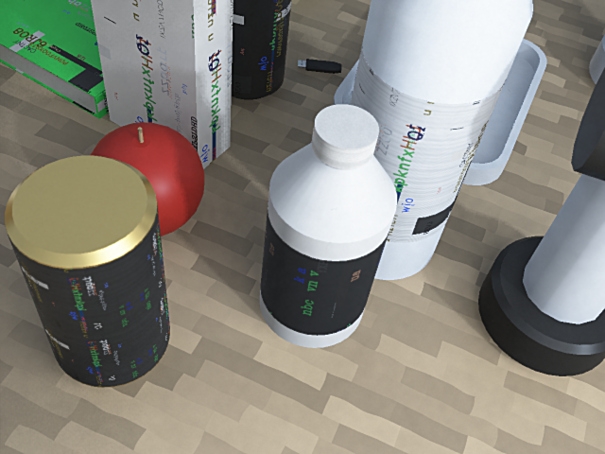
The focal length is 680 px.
Operator: How wide is the can, for grasping purposes? A rough figure will do. Answer in a sentence.
Robot: The can is roughly 6 cm across.
Operator: Would a 14 cm slot accommodate the bottle near column 325, row 231 widthwise? (Y/N)
Robot: Y.
Operator: Compare the depth of the plug and the bottle near column 325, row 231; which is closer to the camera? Answer in a sentence.
Robot: Of the plug and the bottle near column 325, row 231, the shallower in depth is the bottle.
Operator: What's the range from the camera to the can? A rough figure will do. Answer in a sentence.
Robot: In camera coordinates, the can has a depth of 29 cm.
Operator: how far is it the bottle near column 325, row 231 to the can near column 94, row 266
A rough figure will do. Answer in a sentence.
Robot: Measured in 3D, the distance from the bottle near column 325, row 231 to the can near column 94, row 266 is 11 cm.
